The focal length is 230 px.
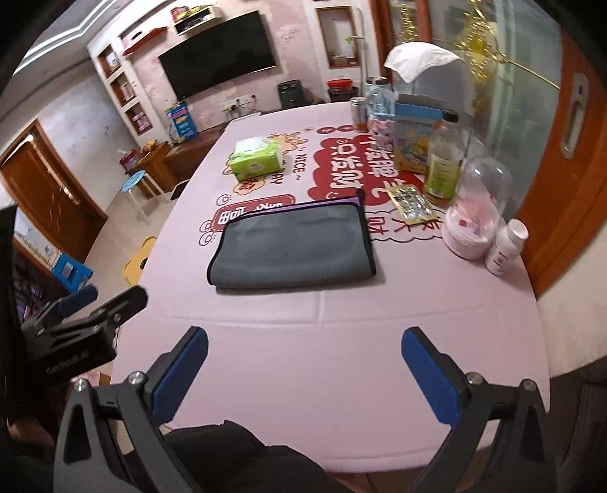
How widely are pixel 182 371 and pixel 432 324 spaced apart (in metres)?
0.34

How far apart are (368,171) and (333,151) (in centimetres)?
14.4

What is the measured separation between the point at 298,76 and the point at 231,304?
2163 mm

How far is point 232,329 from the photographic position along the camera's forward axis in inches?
14.52

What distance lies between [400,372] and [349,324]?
105 mm

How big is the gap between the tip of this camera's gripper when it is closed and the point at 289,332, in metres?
0.23

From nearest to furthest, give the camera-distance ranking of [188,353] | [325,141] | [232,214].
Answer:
1. [188,353]
2. [232,214]
3. [325,141]

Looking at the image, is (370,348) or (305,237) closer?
(370,348)

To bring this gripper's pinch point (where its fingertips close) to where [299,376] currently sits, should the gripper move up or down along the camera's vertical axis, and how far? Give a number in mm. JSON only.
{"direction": "down", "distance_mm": 130}

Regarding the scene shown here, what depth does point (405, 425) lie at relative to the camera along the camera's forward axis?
234mm

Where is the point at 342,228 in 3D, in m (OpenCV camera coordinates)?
(0.070, -0.061, 0.423)

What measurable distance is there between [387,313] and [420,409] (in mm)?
157

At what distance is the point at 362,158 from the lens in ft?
1.84

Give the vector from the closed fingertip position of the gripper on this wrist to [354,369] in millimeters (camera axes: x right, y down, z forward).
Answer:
(69, 116, 167)

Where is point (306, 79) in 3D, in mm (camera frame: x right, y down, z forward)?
(13, -1663, 1654)

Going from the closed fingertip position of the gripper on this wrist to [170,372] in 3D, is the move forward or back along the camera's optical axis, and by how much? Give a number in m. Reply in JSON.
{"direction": "back", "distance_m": 0.058}

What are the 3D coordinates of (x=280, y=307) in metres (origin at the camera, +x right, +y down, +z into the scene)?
(-0.041, 0.076, 0.375)

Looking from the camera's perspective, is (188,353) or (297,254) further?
(297,254)

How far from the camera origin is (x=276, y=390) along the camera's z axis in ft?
0.98

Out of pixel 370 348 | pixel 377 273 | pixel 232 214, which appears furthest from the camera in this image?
pixel 232 214

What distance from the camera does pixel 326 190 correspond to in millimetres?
512

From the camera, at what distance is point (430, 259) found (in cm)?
36.4

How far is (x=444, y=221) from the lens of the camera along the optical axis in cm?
37.0

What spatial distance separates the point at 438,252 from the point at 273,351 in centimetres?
32.7

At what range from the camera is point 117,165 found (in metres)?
2.48

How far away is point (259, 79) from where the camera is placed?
1.67 m

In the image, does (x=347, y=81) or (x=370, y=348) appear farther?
(x=347, y=81)
